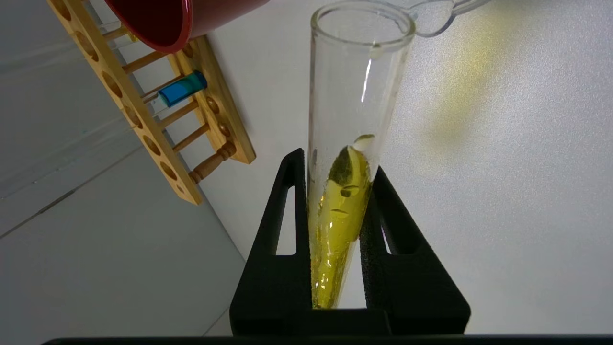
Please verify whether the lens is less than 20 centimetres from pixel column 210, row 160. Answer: no
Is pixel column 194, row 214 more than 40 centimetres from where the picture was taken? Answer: yes
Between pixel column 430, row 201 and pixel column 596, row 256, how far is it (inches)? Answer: 3.7 inches
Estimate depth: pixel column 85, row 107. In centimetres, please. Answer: 40.7 centimetres
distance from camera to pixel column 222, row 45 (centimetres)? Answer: 26.6 centimetres
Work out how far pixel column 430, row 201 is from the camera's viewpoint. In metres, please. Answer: 0.228 metres
